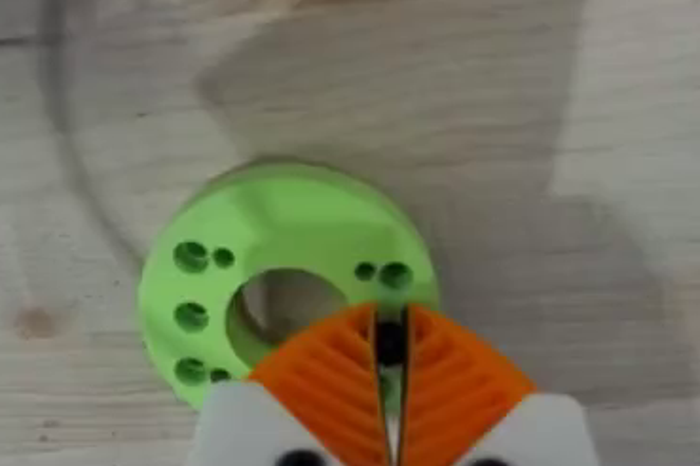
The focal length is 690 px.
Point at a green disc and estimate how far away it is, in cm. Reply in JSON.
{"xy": [283, 216], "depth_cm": 20.0}
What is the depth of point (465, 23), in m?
0.185
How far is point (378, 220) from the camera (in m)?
0.201
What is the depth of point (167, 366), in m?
0.213
